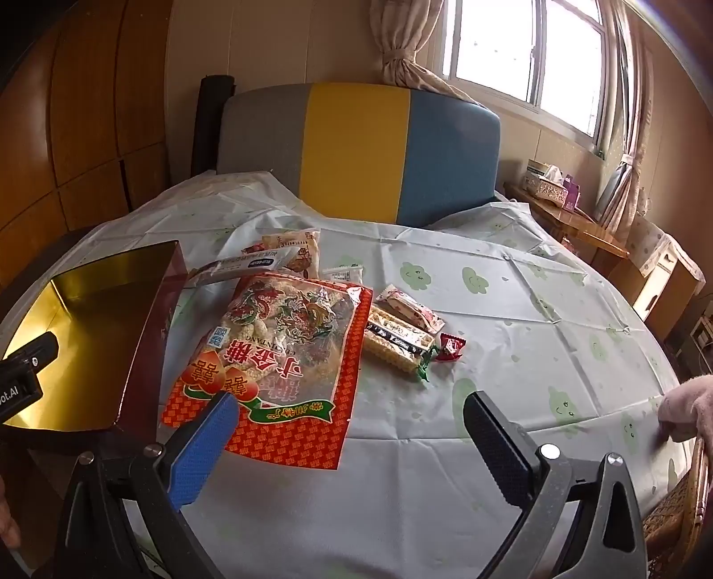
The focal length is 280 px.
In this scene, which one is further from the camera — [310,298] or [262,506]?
[310,298]

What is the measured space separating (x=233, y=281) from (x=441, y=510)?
1.080 feet

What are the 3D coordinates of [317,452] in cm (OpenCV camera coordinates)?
(-1.9, 8.2, 14.3)

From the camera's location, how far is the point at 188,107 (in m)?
0.94

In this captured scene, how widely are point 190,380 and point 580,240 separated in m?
1.16

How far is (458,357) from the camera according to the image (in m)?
0.25

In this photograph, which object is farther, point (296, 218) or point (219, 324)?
point (296, 218)

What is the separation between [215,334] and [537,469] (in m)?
0.23

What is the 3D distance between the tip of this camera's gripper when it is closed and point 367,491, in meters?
0.09

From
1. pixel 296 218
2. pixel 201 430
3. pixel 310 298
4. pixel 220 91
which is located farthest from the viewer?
pixel 220 91

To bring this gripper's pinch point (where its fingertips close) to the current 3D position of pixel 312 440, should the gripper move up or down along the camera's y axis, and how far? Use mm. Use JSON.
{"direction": "down", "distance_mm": 42}

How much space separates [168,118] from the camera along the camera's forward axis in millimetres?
959

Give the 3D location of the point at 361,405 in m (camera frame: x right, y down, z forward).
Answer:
(0.009, 0.077, 0.215)

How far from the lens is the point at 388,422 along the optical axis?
20.4 cm

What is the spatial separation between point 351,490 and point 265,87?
4.091ft

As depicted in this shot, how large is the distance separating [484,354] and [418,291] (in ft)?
0.39

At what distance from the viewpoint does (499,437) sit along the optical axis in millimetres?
73

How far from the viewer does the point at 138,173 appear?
35.73 inches

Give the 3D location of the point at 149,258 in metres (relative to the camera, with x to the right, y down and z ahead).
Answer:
(-0.279, -0.074, 0.301)

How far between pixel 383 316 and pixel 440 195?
0.82 m

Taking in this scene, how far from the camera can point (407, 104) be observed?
76.4 cm

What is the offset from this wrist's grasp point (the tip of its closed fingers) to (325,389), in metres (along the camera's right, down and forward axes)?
(-0.018, 0.018, 0.054)

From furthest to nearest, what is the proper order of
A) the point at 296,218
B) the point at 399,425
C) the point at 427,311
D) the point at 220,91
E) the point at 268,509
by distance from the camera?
1. the point at 220,91
2. the point at 296,218
3. the point at 427,311
4. the point at 399,425
5. the point at 268,509

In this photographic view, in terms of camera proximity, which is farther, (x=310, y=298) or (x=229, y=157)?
(x=229, y=157)

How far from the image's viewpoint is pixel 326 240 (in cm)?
41.9

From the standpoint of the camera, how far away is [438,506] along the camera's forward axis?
0.15 m

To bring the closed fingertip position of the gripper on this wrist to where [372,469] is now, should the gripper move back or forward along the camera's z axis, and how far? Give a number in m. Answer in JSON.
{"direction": "forward", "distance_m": 0.043}
